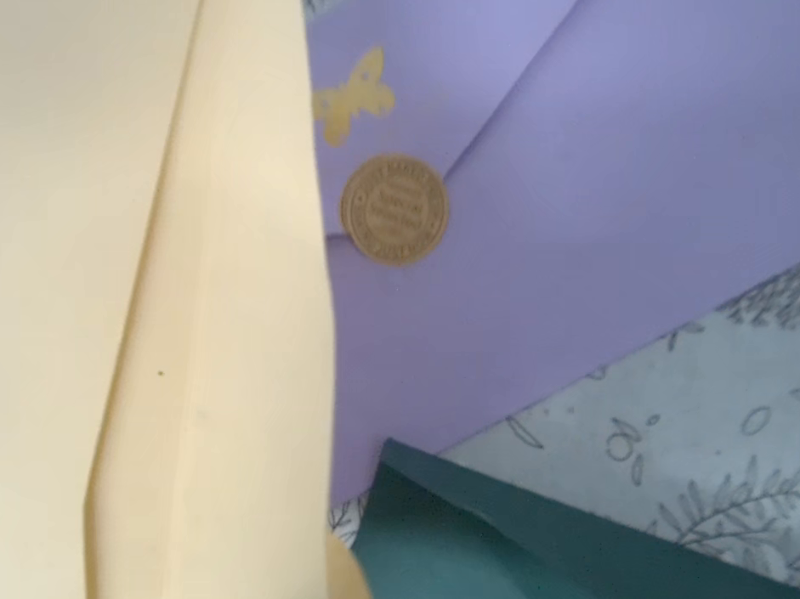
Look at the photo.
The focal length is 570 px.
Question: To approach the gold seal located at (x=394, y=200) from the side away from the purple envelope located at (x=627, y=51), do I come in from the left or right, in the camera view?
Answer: left

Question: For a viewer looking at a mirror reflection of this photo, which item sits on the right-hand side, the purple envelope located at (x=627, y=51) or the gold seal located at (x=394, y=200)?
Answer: the gold seal

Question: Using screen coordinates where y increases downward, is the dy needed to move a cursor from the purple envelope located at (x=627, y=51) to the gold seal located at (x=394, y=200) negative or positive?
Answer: positive

